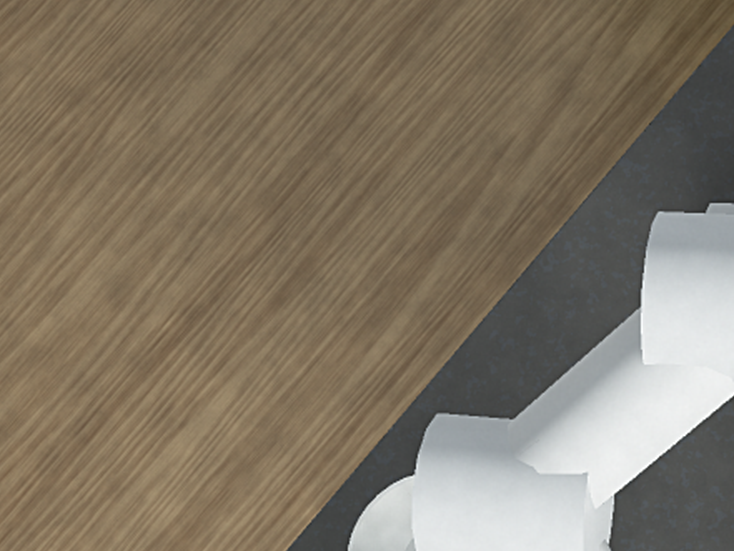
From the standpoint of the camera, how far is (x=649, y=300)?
0.644 metres

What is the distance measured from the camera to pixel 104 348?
2209 mm

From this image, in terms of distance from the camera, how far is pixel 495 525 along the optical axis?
0.691 metres

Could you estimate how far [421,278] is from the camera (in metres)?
2.084

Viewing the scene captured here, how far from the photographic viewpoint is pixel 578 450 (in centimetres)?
67.9

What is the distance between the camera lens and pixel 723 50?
1058mm

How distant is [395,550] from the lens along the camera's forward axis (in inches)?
39.83
